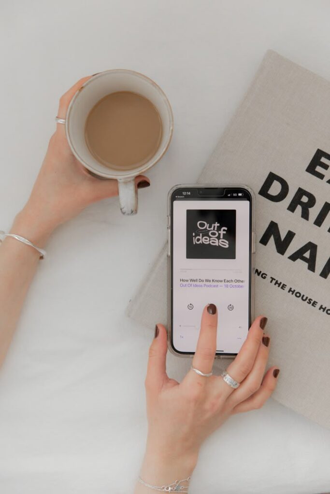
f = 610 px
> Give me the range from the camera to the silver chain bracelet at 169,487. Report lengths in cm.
I'd say 54 centimetres.
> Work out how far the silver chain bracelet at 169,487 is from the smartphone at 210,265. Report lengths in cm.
approx 20 centimetres
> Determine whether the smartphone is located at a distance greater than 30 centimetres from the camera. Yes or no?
yes
